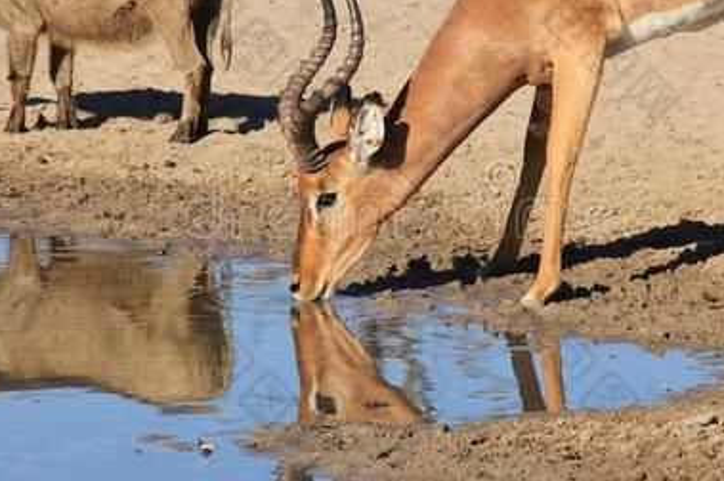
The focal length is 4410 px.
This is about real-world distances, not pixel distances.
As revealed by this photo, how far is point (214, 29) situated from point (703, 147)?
3.81 metres

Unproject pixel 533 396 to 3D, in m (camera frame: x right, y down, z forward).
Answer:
(0.67, 0.60, 17.09)

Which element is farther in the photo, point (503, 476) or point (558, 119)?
point (558, 119)

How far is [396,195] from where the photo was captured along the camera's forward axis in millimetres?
19733

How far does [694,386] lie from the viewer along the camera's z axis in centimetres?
1734

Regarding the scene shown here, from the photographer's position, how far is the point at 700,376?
58.1ft

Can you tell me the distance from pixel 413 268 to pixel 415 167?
6.25ft

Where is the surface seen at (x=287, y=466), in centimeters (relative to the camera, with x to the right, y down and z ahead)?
(-25, 77, 1497)

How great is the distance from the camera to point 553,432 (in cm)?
1556

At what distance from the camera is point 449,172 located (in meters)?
25.5

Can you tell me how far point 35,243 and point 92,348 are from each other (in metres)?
4.36

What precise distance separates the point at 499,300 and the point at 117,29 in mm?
7921

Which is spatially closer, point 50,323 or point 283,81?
point 50,323

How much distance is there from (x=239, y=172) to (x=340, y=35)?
6216 millimetres

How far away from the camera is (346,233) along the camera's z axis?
1974cm

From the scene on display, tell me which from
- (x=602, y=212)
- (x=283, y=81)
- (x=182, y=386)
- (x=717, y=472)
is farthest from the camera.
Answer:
(x=283, y=81)

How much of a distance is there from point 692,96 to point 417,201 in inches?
169

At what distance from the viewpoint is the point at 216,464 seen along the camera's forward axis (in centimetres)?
1497

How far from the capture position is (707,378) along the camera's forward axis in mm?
17602

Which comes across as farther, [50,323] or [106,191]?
[106,191]

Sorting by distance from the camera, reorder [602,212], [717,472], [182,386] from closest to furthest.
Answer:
1. [717,472]
2. [182,386]
3. [602,212]

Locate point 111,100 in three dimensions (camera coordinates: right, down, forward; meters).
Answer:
(-1.69, -0.95, 29.75)

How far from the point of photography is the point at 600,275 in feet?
69.6
